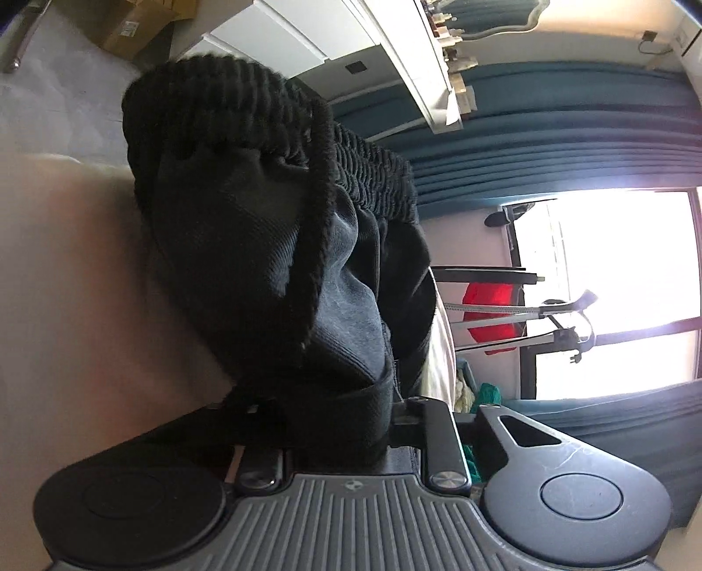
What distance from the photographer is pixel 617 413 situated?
1.481 meters

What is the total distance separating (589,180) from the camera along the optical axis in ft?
4.910

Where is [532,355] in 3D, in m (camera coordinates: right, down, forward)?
(1.107, 0.327, 1.875)

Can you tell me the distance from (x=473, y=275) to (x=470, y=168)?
1033 mm

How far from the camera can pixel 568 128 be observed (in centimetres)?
151.8

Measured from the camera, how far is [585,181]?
1508 millimetres

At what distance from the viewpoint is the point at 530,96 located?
5.063ft

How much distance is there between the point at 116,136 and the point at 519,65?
219.6 centimetres

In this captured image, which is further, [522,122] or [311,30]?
[522,122]

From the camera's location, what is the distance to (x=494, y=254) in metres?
1.838

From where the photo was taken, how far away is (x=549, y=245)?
5.954 feet

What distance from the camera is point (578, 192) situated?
5.085ft

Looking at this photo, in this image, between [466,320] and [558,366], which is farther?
[558,366]

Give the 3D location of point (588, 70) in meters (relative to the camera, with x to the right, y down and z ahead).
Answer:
(1.537, -1.558, 1.353)

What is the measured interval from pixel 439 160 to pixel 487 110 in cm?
47.4

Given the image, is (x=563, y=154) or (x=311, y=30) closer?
(x=311, y=30)

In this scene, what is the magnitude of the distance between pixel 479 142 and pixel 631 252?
124.8 cm
